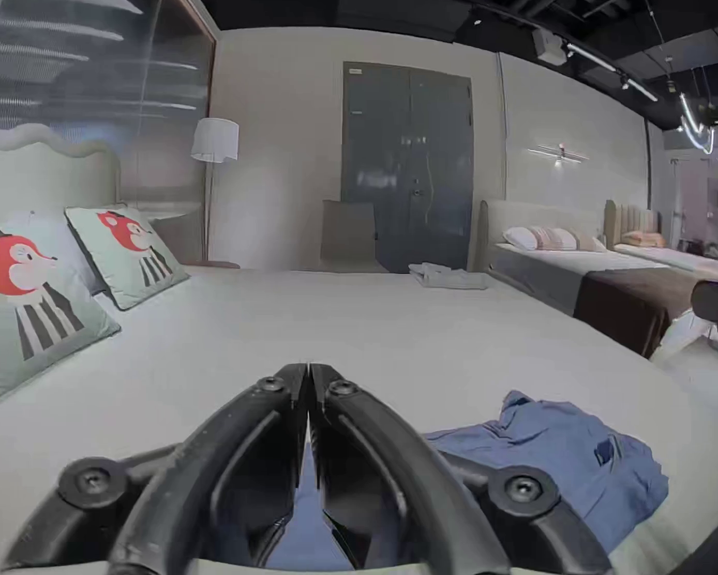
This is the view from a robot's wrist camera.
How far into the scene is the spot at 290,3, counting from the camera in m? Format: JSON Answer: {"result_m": 2.09}
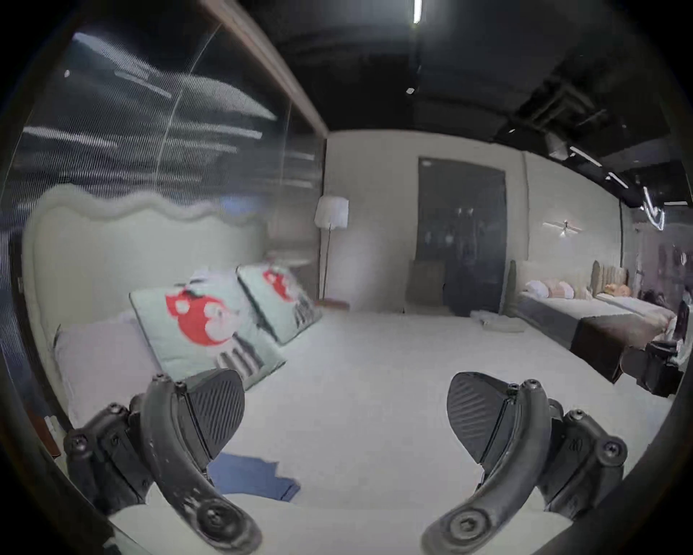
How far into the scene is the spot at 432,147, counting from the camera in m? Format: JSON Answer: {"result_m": 2.50}
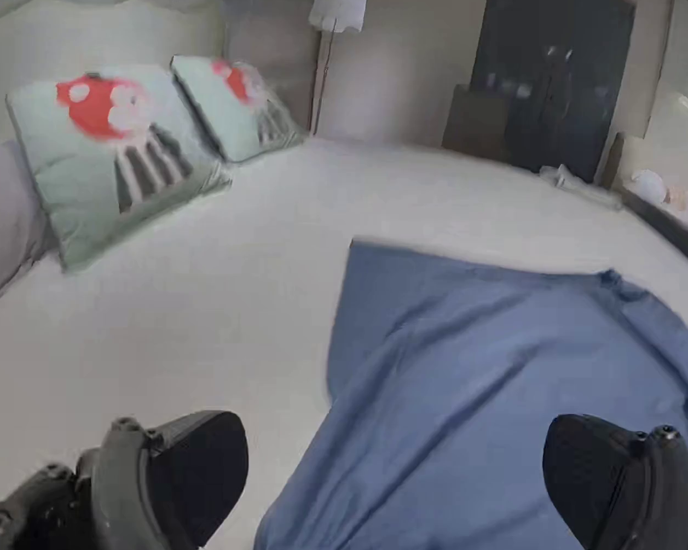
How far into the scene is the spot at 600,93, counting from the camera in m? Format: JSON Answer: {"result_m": 1.85}
